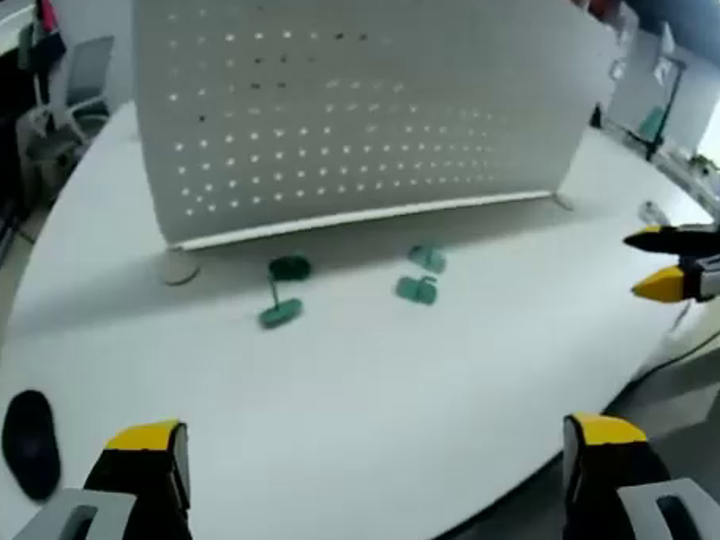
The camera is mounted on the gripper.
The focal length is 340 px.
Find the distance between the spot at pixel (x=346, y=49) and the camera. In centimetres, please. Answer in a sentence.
The camera is 27.8 cm from the spot at pixel (x=346, y=49).
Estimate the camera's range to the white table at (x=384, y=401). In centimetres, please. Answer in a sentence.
That's 26.3 cm.
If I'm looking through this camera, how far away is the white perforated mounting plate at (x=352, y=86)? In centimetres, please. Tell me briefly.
Roughly 31.0 cm.
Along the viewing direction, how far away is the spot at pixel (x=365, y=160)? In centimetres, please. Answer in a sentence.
It's 38.3 cm away.
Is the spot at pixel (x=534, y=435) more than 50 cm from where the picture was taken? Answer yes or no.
No.
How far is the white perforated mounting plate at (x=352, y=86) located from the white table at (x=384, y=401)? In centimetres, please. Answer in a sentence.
The distance is about 30.4 cm.
